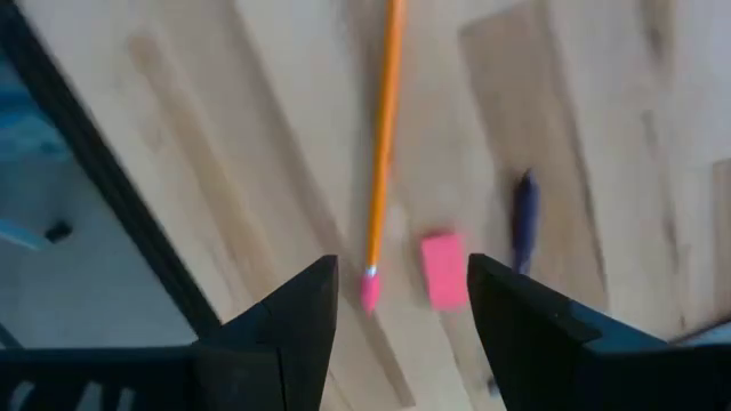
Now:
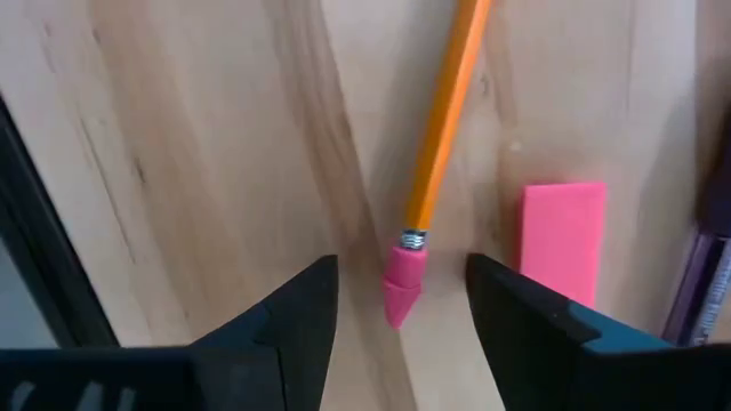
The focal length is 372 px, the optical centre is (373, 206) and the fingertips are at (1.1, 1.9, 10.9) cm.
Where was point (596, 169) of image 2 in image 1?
[457, 224]
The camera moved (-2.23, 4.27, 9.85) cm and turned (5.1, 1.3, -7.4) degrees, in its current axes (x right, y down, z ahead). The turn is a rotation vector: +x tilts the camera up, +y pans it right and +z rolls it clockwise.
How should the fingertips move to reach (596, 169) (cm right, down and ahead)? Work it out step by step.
Same point in image 1: (457, 224)
Lens distortion: small
Corrected for the turn = (457, 224) rotated by (-5.1, -1.3, 7.4) degrees = (444, 267)
Shift in x = 444 - 596 = -152 px
Pixels from centre = 444 - 373 = 71 px
Depth = (focal length * move right - pixels from centre * move ahead) / shift = (372 * (-2.23) - 71 * 9.85) / (-152) = (-829.56 - 699.35) / (-152) = -1528.91 / (-152) = 10.1 cm
Right of the camera = (x - centre x) * depth / focal length = (596 - 373) * 10.1 / 372 = 6.1 cm
Down from the camera = (y - centre y) * depth / focal length = (169 - 206) * 10.1 / 372 = -1.0 cm
Offset = (right, down, depth) - fingertips = (6.1, -1.0, 10.1) - (1.1, 1.9, 10.9) = (5.0, -2.9, -0.8) cm
Would closing now pinch that exact spot? no
